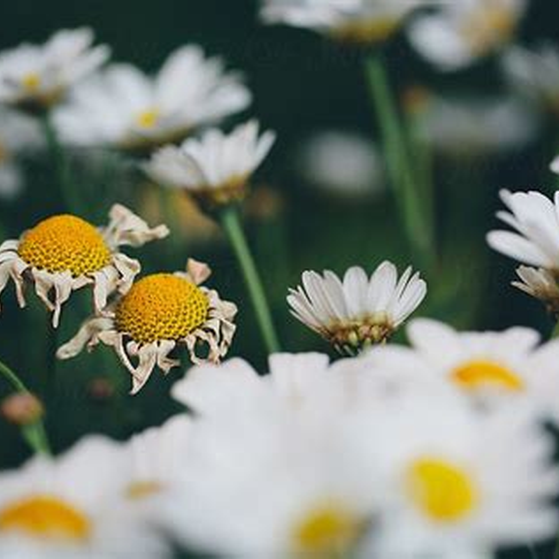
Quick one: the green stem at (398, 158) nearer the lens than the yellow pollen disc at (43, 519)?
no

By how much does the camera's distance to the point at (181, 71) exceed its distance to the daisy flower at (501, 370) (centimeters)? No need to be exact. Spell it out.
twenty centimetres

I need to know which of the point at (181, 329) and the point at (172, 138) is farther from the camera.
the point at (172, 138)

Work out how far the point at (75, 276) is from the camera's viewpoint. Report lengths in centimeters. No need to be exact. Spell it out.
thirty-four centimetres

